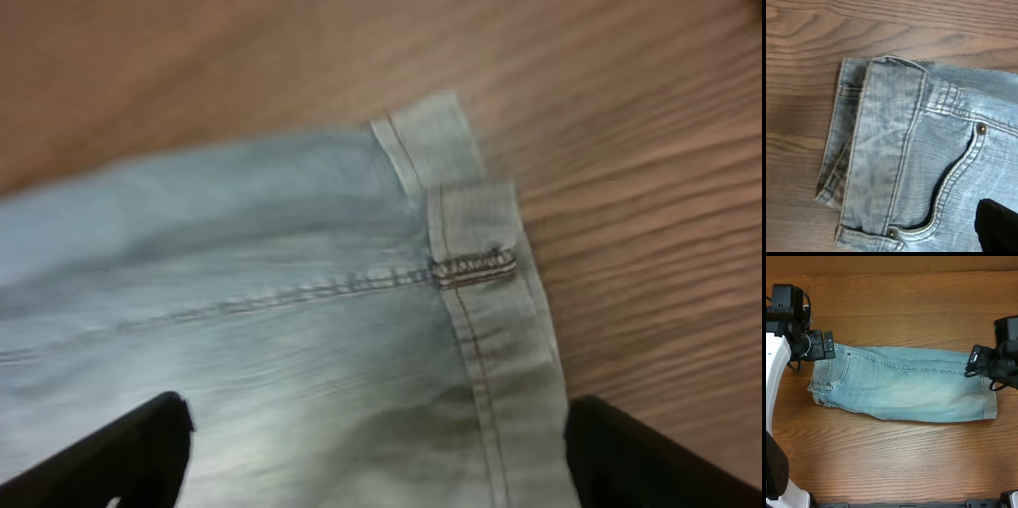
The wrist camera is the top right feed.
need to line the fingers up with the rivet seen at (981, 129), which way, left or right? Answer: Right, no doubt.
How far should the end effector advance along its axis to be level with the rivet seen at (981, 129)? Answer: 13 cm in the pointing direction.
